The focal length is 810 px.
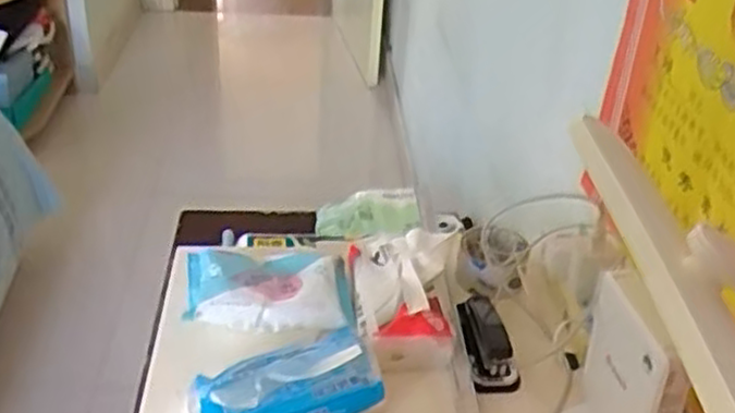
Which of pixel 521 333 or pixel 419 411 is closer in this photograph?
pixel 419 411

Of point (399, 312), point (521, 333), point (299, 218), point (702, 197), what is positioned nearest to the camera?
point (702, 197)

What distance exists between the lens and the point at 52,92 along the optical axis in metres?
2.49

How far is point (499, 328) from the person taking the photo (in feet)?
2.65

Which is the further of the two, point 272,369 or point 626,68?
point 626,68

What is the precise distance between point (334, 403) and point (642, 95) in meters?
0.42

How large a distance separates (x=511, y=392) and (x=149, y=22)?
195.4 centimetres

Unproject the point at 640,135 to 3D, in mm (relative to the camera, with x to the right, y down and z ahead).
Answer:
(275, -71, 802)

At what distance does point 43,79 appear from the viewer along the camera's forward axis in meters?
2.41

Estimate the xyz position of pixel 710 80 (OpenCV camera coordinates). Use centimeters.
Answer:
(29.2, -10.8, 67.6)

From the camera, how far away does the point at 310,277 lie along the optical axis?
868mm

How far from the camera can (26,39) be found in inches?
88.65

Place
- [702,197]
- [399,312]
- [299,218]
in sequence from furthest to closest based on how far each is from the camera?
[299,218] → [399,312] → [702,197]

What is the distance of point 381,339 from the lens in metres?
0.79

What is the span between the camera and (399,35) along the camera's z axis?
2.45 metres

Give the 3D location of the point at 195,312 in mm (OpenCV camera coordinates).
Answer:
(-172, 106, 817)

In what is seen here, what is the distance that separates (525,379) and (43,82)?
6.669 ft

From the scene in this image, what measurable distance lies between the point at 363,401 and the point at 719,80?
0.42 m

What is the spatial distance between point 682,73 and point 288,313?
0.45 metres

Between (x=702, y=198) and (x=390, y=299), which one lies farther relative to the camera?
(x=390, y=299)

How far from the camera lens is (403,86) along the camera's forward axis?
2466 millimetres

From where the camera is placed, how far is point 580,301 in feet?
2.80

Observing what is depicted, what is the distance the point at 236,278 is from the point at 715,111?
19.47 inches
